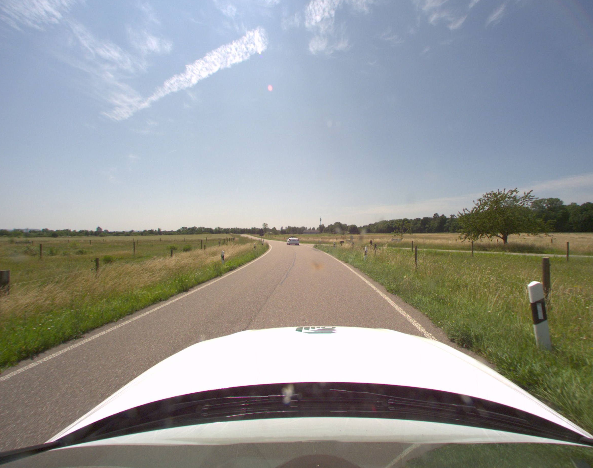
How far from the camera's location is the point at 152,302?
257 inches

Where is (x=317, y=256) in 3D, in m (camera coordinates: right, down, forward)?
(1.77, 1.81, 20.05)

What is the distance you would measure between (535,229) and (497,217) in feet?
19.5

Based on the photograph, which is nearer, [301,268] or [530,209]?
[301,268]

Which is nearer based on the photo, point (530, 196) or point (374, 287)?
point (374, 287)

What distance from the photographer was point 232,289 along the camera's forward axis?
26.5ft

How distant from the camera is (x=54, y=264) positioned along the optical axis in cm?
2430

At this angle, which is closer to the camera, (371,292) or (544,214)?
(371,292)

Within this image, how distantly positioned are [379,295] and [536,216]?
97.1 feet

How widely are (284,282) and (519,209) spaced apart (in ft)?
85.5

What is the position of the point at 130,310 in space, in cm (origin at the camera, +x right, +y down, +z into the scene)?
(-373, 171, 581)

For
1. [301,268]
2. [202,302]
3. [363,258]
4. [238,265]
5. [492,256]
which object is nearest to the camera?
[202,302]

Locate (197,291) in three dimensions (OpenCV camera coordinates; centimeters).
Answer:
(-314, 183, 805)

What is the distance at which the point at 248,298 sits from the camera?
21.8 feet

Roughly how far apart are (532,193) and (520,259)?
41.9 ft

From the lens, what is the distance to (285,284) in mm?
8190

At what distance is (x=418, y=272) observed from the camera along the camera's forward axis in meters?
10.1

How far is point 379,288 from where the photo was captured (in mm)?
7057

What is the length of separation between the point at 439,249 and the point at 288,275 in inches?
1075

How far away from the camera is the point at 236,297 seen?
6.87 meters

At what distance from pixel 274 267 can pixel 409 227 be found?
30526 millimetres

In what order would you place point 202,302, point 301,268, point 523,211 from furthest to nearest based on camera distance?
1. point 523,211
2. point 301,268
3. point 202,302

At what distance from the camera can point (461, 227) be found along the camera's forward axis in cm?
2815
